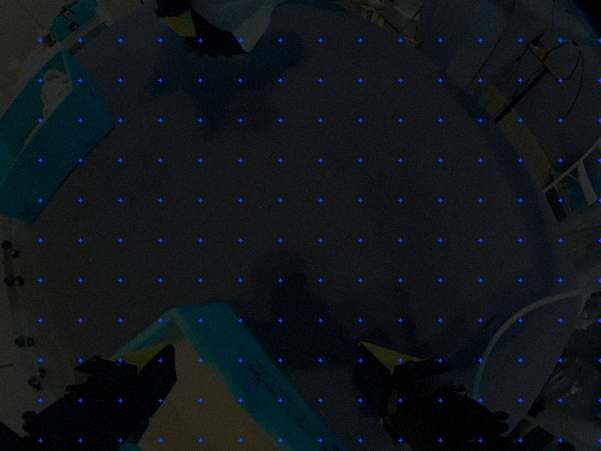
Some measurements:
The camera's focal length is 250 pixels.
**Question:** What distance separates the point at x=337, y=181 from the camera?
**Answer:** The camera is 0.355 meters from the point at x=337, y=181.

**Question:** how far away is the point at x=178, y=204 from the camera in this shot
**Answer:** I'd say 0.341 meters.

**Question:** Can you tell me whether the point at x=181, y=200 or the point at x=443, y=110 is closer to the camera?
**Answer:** The point at x=181, y=200 sits closer.

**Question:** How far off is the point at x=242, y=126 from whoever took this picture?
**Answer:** Its depth is about 0.375 meters.

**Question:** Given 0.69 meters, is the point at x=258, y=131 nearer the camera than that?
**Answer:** Yes

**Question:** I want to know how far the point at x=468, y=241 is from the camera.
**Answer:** Approximately 0.340 meters.

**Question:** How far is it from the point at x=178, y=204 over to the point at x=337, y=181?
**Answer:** 0.233 meters or so.

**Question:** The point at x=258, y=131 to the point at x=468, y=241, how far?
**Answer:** Roughly 0.372 meters.

